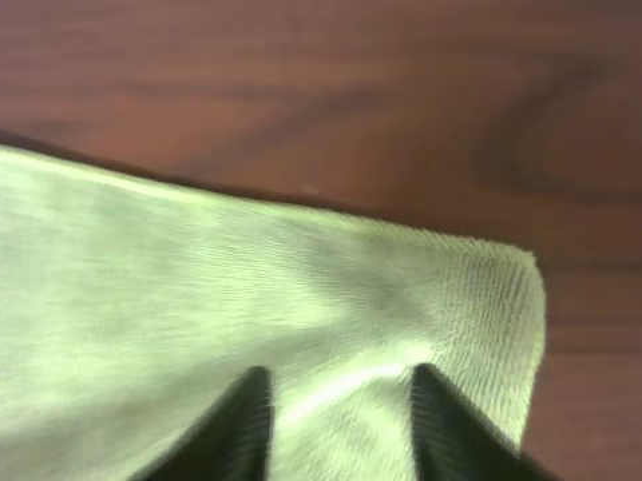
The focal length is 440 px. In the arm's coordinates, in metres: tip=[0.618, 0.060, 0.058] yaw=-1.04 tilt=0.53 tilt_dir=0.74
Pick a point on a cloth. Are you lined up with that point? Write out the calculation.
Cloth: at (113, 286)
Spot straight below the gripper: (354, 357)
Gap right in the picture ≈ -0.092 m
Gap up in the picture ≈ 0.023 m
Picture right, in the arm's axes = (cos(yaw), sin(yaw)) = (cos(-1.04), sin(-1.04)) = (0.506, -0.862)
Picture up, in the arm's axes = (-sin(yaw), cos(yaw)) = (0.862, 0.506)
Move = gap right * picture right + gap up * picture up = -0.092 * (0.506, -0.862) + 0.023 * (0.862, 0.506) = (-0.027, 0.091) m
New position = tip + move = (0.618, 0.060) + (-0.027, 0.091) = (0.591, 0.151) m
Distance to move = sqrt((-0.027)^2 + 0.091^2) = 0.095 m
Lined up (within 0.02 m)? 0.095 >= 0.02, so no
